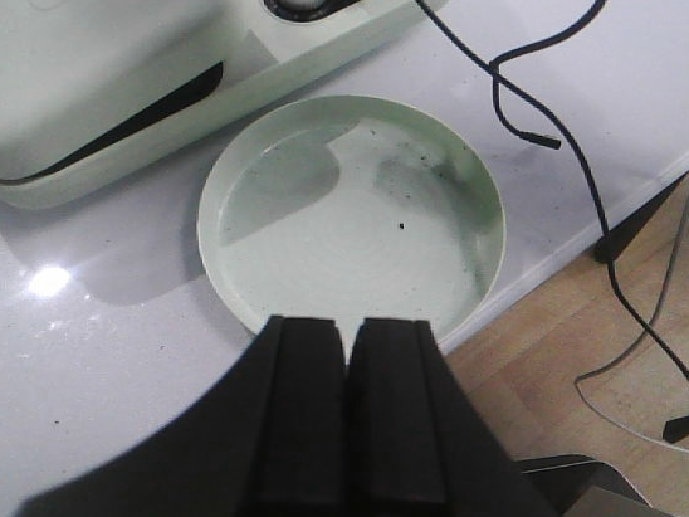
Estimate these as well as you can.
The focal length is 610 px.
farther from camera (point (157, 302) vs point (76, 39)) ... point (157, 302)
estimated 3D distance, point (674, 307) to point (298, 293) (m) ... 1.091
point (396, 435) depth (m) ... 0.082
